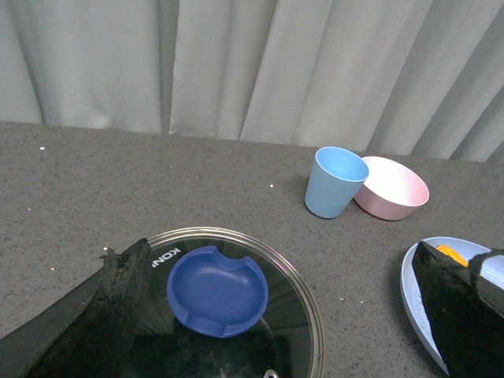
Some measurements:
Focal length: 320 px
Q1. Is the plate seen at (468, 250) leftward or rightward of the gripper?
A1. Right.

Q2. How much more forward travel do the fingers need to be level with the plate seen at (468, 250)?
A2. 24.8 centimeters.

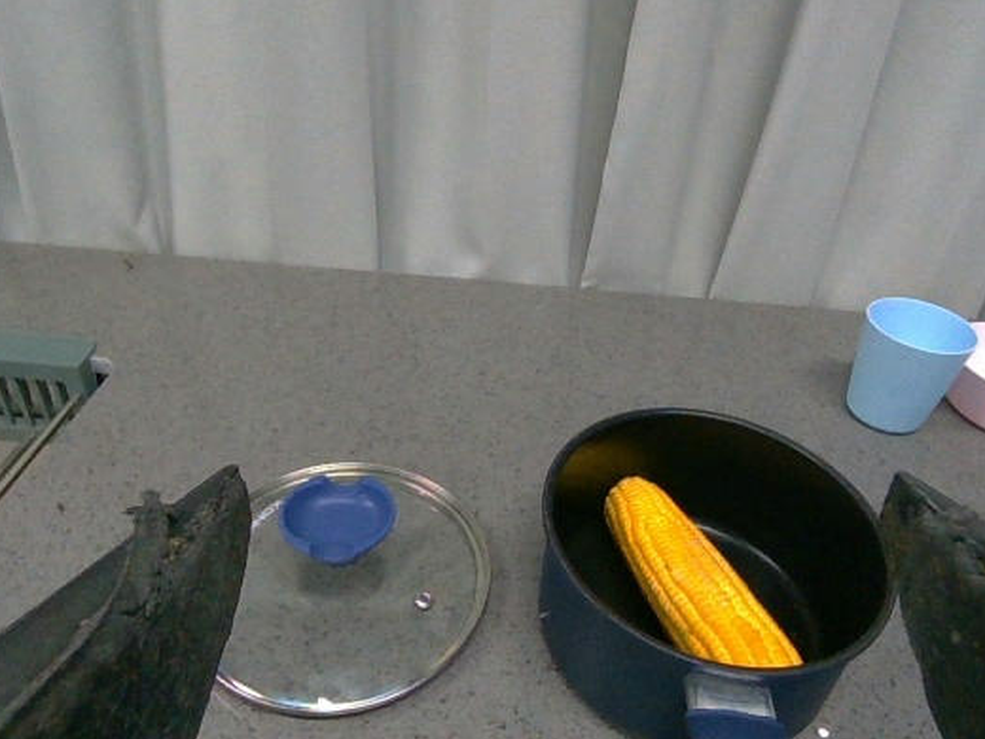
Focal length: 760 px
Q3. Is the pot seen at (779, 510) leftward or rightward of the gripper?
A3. Right.

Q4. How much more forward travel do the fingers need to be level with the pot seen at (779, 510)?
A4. 25.0 centimeters.

